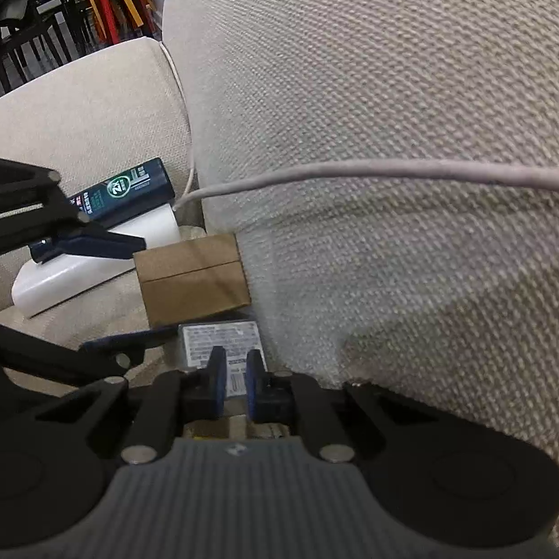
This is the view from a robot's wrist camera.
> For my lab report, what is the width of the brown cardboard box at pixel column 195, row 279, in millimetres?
59 millimetres
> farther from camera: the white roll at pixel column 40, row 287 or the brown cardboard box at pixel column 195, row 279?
the white roll
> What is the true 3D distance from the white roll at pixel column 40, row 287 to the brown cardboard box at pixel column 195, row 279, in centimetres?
16.2 centimetres
